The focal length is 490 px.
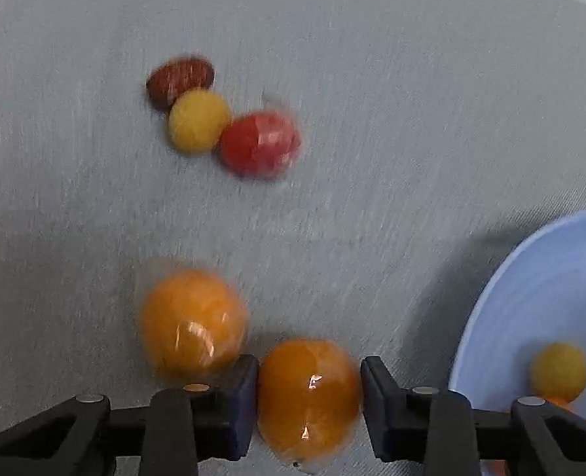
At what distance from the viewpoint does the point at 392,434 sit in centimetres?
9.8

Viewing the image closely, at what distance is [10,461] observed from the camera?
6.5 cm

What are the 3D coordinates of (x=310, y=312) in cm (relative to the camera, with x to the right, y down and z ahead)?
(0.7, 2.9, 19.1)

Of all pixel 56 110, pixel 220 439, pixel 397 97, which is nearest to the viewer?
pixel 220 439

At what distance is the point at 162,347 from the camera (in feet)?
0.50

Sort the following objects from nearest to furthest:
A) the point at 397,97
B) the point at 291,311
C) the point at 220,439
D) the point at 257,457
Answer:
1. the point at 220,439
2. the point at 257,457
3. the point at 291,311
4. the point at 397,97

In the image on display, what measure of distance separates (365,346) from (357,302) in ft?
0.06

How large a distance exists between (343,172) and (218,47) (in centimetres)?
9.5

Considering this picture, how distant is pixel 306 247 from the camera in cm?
20.2

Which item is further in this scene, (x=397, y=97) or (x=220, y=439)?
(x=397, y=97)

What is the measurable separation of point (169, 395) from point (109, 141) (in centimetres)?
14.9

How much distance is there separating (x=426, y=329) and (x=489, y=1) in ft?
0.75

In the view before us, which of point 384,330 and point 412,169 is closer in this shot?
point 384,330

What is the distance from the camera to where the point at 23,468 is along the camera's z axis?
0.06m

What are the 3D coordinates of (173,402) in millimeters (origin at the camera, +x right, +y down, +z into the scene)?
(-25, 33, 94)

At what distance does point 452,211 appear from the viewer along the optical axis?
8.49 inches

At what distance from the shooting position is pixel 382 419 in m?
0.10

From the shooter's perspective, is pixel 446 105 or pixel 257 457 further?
pixel 446 105

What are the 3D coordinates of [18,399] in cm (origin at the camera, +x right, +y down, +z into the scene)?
(-10.9, 6.3, 16.3)

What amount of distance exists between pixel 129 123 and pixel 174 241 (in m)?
0.06

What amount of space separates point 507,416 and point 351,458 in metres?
0.09

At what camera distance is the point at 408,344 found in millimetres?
189

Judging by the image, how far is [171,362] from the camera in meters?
0.15
